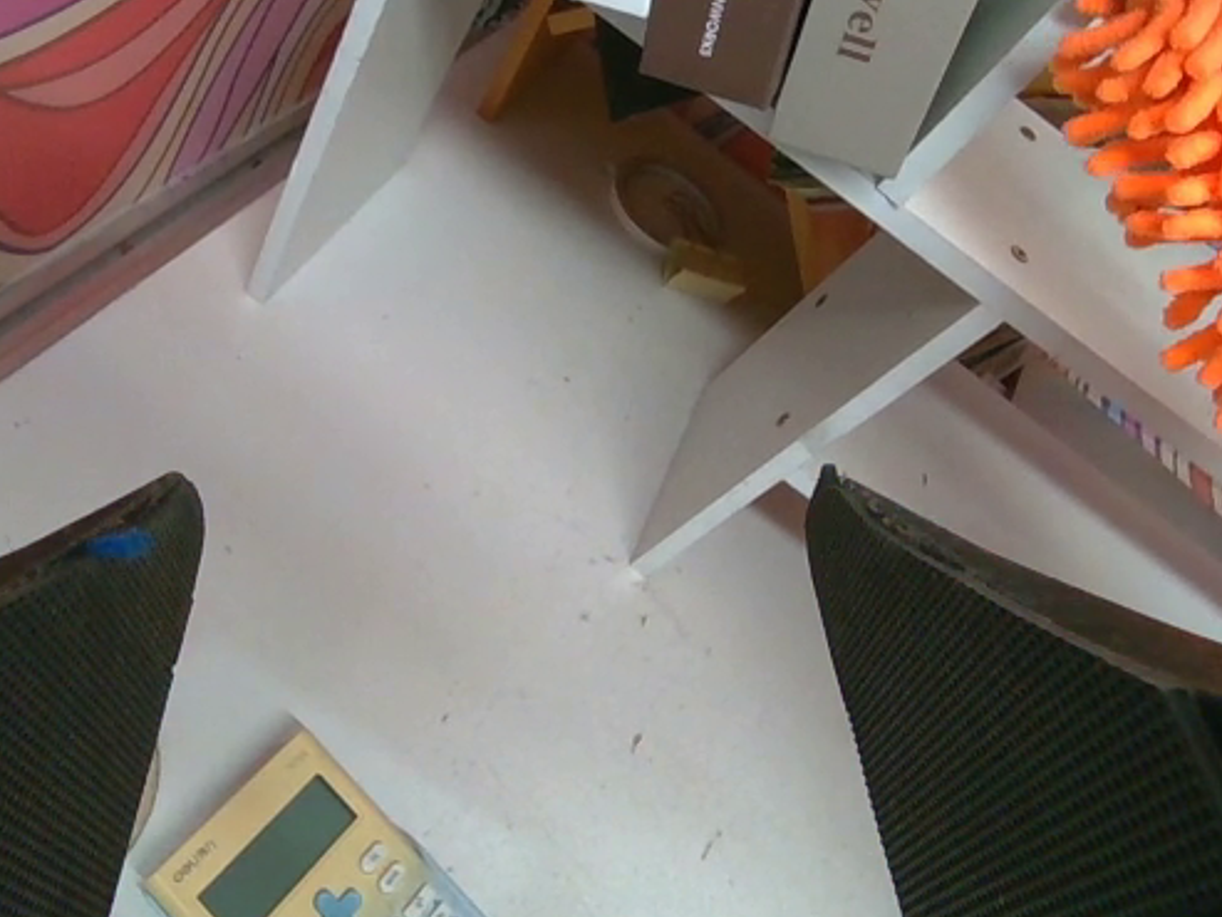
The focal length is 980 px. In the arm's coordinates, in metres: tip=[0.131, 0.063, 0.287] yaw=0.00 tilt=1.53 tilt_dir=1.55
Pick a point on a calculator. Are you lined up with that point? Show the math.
Calculator: pixel (296, 881)
Going straight down, the gripper lands at: (180, 845)
Error right in the picture ≈ 0.043 m
Error up in the picture ≈ -0.009 m
Picture right, in the arm's axes = (cos(yaw), sin(yaw)) = (cos(0.00), sin(0.00)) = (1.000, 0.000)
Picture up, in the arm's axes = (-sin(yaw), cos(yaw)) = (0.000, 1.000)
Move = error right × picture right + error up × picture up = 0.043 × (1.000, 0.000) + (-0.009) × (0.000, 1.000) = (0.043, -0.009) m
Goal = tip + move = (0.131, 0.063) + (0.043, -0.009) = (0.174, 0.054) m
Length of the move = √(0.043² + (-0.009)²) = 0.044 m
Lined up (within 0.02 m)? 0.044 ≥ 0.02, so no
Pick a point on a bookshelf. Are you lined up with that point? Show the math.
Bookshelf: pixel (1000, 231)
Going straight down, the gripper lands at: (180, 845)
Error right in the picture ≈ 0.213 m
Error up in the picture ≈ 0.179 m
Picture right, in the arm's axes = (cos(yaw), sin(yaw)) = (cos(0.00), sin(0.00)) = (1.000, 0.000)
Picture up, in the arm's axes = (-sin(yaw), cos(yaw)) = (0.000, 1.000)
Move = error right × picture right + error up × picture up = 0.213 × (1.000, 0.000) + 0.179 × (0.000, 1.000) = (0.213, 0.179) m
Goal = tip + move = (0.131, 0.063) + (0.213, 0.179) = (0.344, 0.242) m
Length of the move = √(0.213² + 0.179²) = 0.278 m
Lined up (within 0.02 m)? 0.278 ≥ 0.02, so no
